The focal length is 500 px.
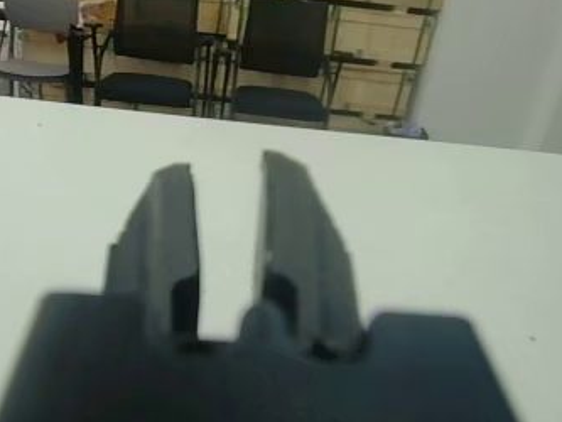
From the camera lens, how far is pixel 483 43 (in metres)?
2.55

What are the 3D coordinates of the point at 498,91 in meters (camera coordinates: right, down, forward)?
(1.028, -0.568, 2.510)

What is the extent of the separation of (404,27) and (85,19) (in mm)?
1633

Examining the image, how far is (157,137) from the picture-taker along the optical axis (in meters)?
0.55

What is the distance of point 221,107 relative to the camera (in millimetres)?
2627

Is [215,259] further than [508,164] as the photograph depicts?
No

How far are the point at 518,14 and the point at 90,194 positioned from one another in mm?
2534

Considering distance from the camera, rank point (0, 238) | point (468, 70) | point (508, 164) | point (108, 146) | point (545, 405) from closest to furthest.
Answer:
1. point (545, 405)
2. point (0, 238)
3. point (108, 146)
4. point (508, 164)
5. point (468, 70)

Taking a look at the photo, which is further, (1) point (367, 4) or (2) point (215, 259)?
(1) point (367, 4)

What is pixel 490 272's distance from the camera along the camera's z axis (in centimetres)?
36.3

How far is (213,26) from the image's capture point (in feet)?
8.78

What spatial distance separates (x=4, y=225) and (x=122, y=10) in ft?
7.94

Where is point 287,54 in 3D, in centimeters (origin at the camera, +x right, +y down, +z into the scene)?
(3.3, -81.5, 261.9)

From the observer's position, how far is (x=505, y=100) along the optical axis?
248.0 centimetres

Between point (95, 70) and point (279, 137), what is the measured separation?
213.4 cm

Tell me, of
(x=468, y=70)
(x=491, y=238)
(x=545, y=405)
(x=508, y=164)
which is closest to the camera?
(x=545, y=405)

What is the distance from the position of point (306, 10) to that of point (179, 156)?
229.2 cm

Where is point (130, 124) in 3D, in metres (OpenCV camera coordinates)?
(-0.178, -0.104, 0.576)

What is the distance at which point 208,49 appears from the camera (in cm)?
261.7

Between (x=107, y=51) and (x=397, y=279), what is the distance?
100.11 inches

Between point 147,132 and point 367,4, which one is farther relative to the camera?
point 367,4

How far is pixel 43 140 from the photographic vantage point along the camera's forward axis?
0.48 metres

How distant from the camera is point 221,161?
1.631 feet
